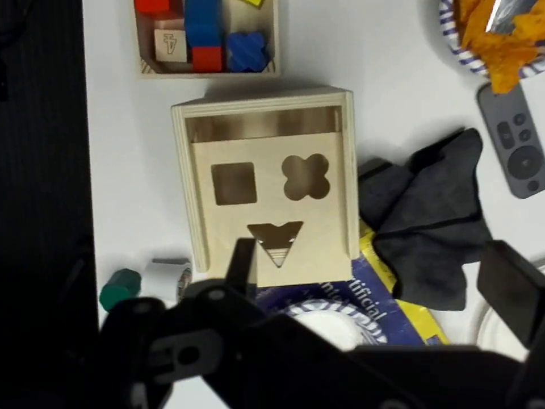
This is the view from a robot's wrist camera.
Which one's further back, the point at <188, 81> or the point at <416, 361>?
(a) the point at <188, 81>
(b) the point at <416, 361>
a
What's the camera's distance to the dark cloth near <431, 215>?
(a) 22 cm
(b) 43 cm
b
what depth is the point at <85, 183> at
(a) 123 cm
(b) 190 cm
a
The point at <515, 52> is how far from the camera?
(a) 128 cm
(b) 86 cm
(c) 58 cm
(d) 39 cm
d
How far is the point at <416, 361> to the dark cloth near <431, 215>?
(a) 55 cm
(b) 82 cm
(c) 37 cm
c
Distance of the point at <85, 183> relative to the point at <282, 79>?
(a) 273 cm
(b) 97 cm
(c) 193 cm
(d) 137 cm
b
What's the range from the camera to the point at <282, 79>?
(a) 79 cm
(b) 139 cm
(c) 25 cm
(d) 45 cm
d
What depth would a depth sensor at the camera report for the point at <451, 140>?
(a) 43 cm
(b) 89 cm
a
